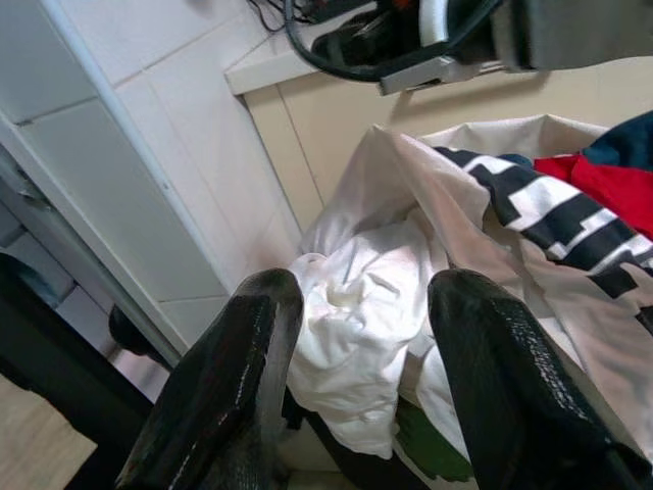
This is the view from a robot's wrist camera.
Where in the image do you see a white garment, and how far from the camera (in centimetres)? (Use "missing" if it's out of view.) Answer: column 357, row 338, 32.2 cm
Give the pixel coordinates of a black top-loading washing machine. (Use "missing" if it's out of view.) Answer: missing
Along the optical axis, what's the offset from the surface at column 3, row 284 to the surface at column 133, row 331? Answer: 24.3 cm.
